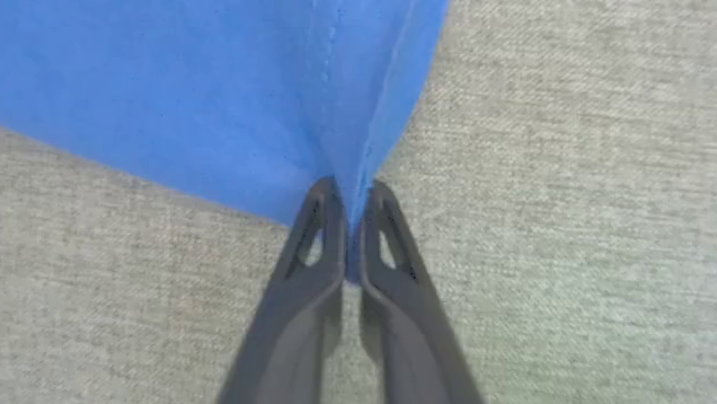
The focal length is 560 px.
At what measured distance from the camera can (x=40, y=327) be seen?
0.407 ft

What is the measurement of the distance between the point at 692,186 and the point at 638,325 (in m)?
0.029

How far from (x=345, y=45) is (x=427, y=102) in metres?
0.021

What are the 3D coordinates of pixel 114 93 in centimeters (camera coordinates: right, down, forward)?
(-5.1, -2.3, 11.3)

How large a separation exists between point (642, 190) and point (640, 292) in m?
0.020

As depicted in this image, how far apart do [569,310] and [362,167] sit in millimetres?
50

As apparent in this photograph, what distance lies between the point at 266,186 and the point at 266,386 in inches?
2.03

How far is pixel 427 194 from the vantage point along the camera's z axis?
114 millimetres

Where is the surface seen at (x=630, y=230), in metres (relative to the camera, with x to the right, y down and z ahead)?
(0.053, 0.005, 0.111)

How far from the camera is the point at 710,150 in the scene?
109mm

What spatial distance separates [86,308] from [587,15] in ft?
0.402

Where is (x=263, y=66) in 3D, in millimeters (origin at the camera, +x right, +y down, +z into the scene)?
(-19, -27, 110)

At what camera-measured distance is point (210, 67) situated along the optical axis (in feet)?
0.363

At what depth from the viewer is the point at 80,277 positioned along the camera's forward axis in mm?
122

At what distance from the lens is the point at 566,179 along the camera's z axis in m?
0.111

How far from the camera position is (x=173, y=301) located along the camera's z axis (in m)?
0.121

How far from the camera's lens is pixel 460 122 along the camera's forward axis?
112 mm

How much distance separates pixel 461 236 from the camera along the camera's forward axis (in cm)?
11.4
